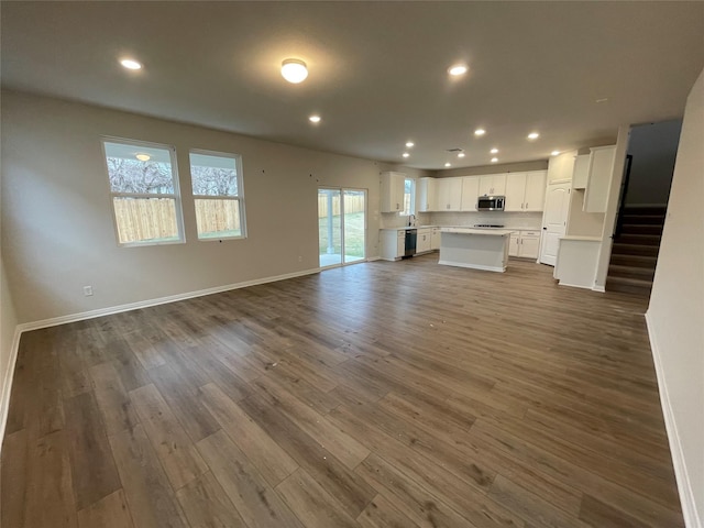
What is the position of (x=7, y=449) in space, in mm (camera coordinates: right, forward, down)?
(-2117, 1740, 1138)

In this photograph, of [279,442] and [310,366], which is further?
[310,366]

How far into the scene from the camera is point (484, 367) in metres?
2.61

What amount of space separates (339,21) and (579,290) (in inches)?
218

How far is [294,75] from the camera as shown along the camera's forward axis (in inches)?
96.7

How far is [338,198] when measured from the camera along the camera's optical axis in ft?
23.3

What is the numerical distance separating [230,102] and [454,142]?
4.08 meters

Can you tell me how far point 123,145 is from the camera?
396 cm

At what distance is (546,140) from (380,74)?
4282 millimetres

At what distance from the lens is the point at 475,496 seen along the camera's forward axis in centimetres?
144

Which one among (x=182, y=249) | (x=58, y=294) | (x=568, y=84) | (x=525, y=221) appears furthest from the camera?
(x=525, y=221)

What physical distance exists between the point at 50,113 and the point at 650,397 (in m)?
6.65

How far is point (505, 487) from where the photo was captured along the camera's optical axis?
4.88ft

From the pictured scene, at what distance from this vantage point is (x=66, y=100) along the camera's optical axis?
3402mm

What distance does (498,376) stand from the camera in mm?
2473

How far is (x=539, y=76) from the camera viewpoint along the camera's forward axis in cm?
275

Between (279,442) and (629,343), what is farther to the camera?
(629,343)

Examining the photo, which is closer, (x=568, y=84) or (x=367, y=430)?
(x=367, y=430)

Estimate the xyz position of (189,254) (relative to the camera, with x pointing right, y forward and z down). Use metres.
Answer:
(-2.69, 4.70, -0.16)

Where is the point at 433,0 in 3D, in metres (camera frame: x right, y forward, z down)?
(0.51, 1.76, -1.63)

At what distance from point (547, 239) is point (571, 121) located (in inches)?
144

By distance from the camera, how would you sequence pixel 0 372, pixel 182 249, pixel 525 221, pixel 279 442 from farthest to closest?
pixel 525 221 > pixel 182 249 > pixel 0 372 > pixel 279 442

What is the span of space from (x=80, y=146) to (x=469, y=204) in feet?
29.3
